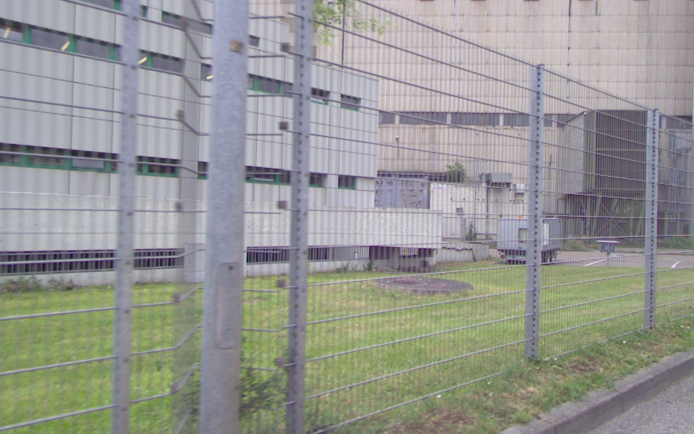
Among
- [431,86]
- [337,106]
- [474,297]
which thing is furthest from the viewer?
[337,106]

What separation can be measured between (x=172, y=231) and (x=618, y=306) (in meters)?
12.9

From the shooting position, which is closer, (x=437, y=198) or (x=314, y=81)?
(x=314, y=81)

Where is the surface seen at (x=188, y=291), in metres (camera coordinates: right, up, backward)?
(-4.04, -1.83, -13.25)

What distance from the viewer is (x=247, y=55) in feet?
8.45

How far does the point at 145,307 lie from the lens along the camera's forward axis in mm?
10225

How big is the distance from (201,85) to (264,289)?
11153 mm

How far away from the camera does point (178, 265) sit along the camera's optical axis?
1667 centimetres

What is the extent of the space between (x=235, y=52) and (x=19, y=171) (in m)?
18.8

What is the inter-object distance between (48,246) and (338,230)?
10061 mm

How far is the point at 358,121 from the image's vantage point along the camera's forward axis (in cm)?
2717

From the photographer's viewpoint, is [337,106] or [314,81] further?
[337,106]

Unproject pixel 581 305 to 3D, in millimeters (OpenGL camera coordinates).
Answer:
(4048, -1469, -8823)

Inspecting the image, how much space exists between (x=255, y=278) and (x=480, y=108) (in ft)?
122

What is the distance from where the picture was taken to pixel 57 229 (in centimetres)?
1444

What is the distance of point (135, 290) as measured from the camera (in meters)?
14.0

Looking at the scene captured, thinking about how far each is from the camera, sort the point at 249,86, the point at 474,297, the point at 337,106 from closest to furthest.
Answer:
the point at 249,86
the point at 474,297
the point at 337,106

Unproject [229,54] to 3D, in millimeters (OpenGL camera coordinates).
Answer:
(-575, 763, -2524)

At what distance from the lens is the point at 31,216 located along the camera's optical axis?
46.2 feet

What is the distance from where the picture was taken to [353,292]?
35.5 feet

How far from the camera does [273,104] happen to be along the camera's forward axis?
940 inches

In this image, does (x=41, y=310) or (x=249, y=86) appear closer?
(x=249, y=86)

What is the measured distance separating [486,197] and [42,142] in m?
35.0
